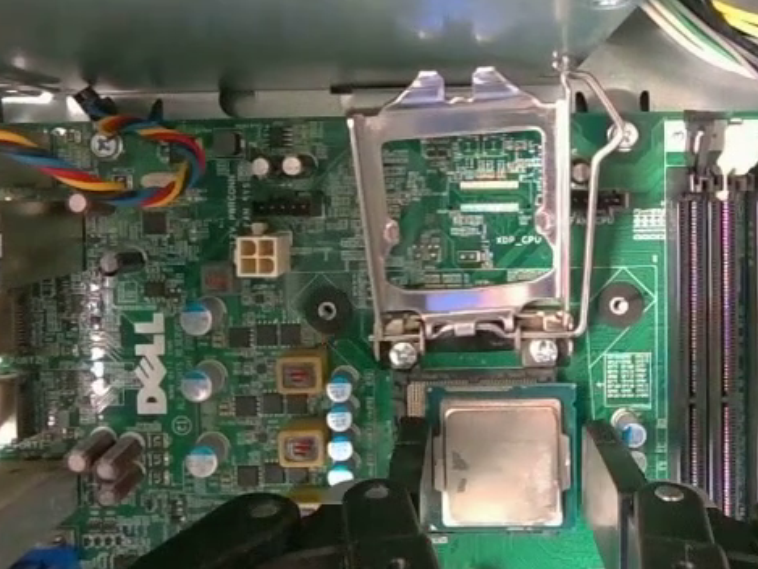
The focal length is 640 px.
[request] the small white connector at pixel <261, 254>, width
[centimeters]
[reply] 1.3
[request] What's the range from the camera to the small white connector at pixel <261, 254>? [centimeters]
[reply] 15.1
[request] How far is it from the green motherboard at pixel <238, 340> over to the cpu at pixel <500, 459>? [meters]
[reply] 0.072
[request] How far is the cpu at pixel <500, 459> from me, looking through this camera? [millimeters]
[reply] 157
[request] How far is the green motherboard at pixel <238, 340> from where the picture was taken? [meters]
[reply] 0.162
